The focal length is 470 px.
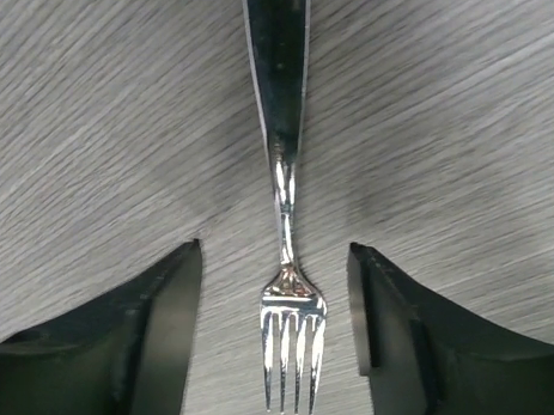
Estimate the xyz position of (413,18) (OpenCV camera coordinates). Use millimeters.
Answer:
(33, -46, 111)

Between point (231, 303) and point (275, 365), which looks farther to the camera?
point (275, 365)

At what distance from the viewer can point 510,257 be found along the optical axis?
157mm

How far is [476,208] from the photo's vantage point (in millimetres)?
145

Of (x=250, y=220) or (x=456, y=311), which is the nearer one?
(x=456, y=311)

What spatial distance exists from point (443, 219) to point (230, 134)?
0.073m

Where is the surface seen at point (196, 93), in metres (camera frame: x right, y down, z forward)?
(-0.023, -0.032, 0.133)

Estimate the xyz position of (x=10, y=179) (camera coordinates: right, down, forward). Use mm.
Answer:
(-95, -10, 166)

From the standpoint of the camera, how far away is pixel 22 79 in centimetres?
13.8

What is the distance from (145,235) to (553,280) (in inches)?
5.77

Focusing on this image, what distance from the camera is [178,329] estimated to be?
111 millimetres

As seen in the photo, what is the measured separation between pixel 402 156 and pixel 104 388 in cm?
10.2

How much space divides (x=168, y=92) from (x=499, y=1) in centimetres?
8.9

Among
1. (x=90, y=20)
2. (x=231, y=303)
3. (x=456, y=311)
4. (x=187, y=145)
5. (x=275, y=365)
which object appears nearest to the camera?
(x=456, y=311)

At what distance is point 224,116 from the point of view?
13.7 centimetres

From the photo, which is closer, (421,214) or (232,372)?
(421,214)

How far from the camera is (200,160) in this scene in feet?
0.488

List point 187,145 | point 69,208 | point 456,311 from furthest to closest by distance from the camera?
point 69,208
point 187,145
point 456,311

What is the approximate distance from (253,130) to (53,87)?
0.199 ft

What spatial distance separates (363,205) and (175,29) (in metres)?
0.077

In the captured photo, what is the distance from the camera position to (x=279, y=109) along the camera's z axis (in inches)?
5.05

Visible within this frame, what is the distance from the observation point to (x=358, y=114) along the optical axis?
13.0 centimetres

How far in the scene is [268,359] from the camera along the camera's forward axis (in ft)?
0.702
